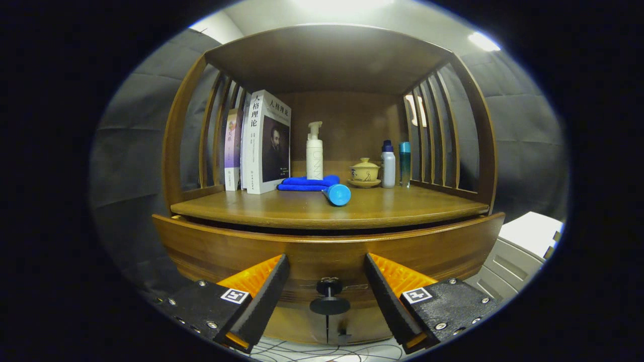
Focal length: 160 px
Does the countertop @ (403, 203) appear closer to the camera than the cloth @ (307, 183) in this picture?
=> Yes
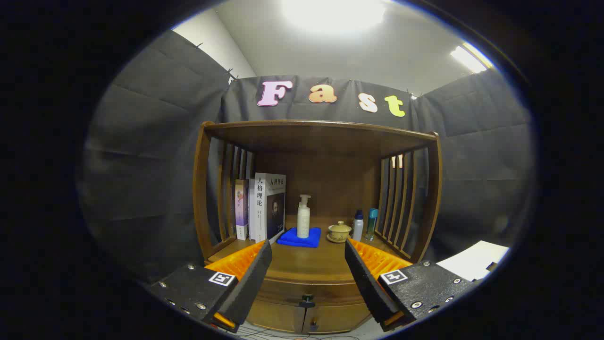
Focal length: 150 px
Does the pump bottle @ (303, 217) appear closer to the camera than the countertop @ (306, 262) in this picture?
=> No
